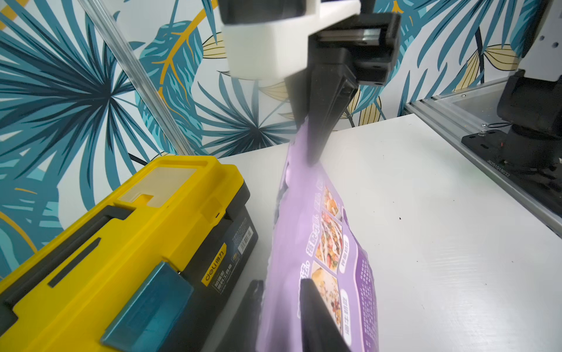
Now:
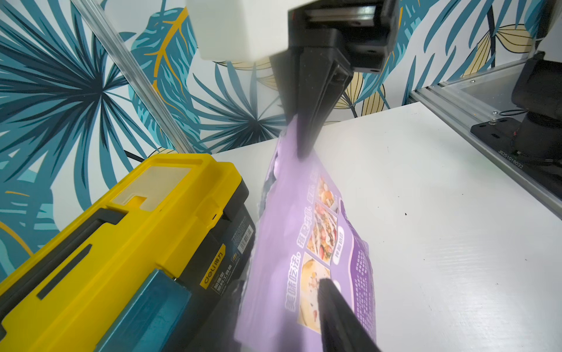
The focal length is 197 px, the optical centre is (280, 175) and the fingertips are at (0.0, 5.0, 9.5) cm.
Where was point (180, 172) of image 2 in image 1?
[186, 172]
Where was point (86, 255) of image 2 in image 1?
[95, 248]
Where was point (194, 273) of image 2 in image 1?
[197, 269]
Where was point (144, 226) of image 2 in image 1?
[151, 221]
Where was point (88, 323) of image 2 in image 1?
[99, 308]
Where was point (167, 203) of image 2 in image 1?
[174, 200]
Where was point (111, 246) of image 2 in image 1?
[120, 240]
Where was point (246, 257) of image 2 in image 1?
[246, 259]
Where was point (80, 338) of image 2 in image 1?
[91, 322]
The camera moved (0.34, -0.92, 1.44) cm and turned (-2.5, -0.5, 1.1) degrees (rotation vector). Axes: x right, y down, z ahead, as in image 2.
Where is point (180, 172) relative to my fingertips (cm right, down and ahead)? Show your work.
In image 1: (186, 172)
Lens distortion: small
Corrected for the turn = (186, 172) rotated by (2.5, 0.5, -1.1) degrees = (188, 165)
Shift in x = 188 − 180 = 8 px, too small to triangulate
Depth by eye ≈ 26.1 cm
Right of the camera = (x − centre x) × depth / focal length = (180 − 280) × 26.1 / 197 = -13.2 cm
Down from the camera = (y − centre y) × depth / focal length = (172 − 175) × 26.1 / 197 = -0.4 cm
From the fingertips = (right, down, depth) − fingertips = (-13.2, -0.4, 26.1) − (0.0, 5.0, 9.5) = (-13.2, -5.4, 16.6) cm
Between the fingers? no
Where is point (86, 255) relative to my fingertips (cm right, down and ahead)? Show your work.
In image 1: (95, 248)
Lens distortion: small
Corrected for the turn = (95, 248) rotated by (2.5, 0.5, -1.1) degrees = (102, 241)
Shift in x = 102 − 86 = 16 px
Pixels from centre = 102 − 280 = -178 px
Depth = (focal length × move right − pixels from centre × move ahead) / shift = (197 × 0.34 − (-178) × 1.44) / 16 = (66.98 − (-256.32)) / 16 = 323.3 / 16 = 20.2 cm
Right of the camera ≈ -20.0 cm
Down from the camera ≈ 7.8 cm
From the fingertips = (right, down, depth) − fingertips = (-20.0, 7.8, 20.2) − (0.0, 5.0, 9.5) = (-20.0, 2.8, 10.7) cm
Between the fingers? no
